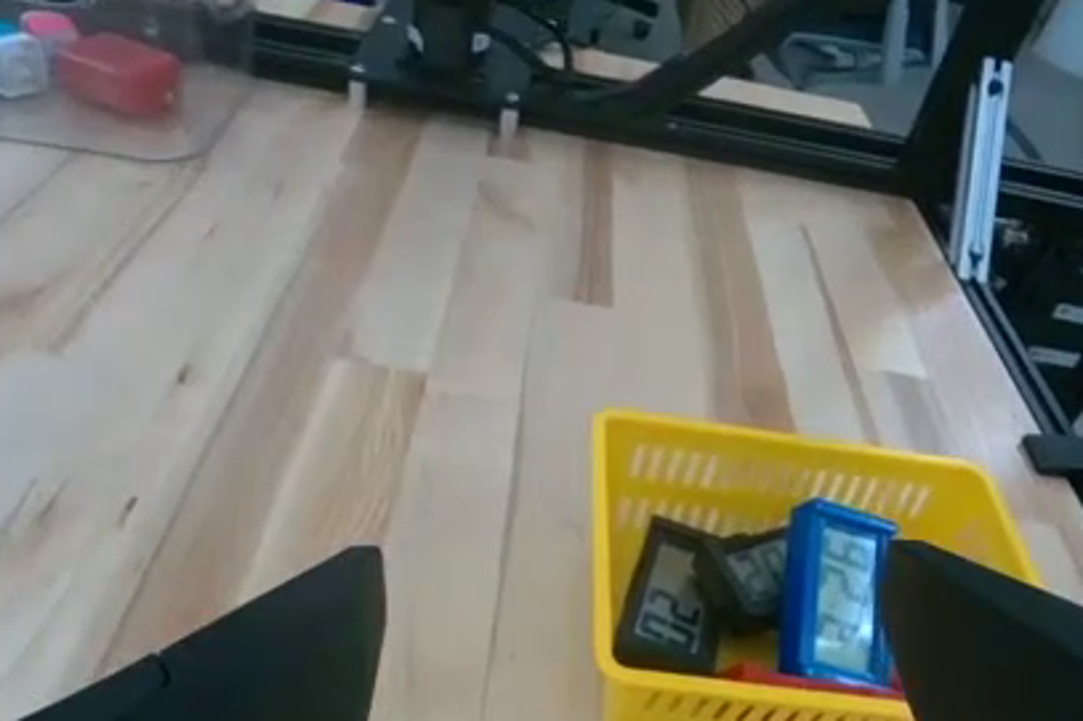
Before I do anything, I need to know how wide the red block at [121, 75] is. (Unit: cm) 4.2 centimeters
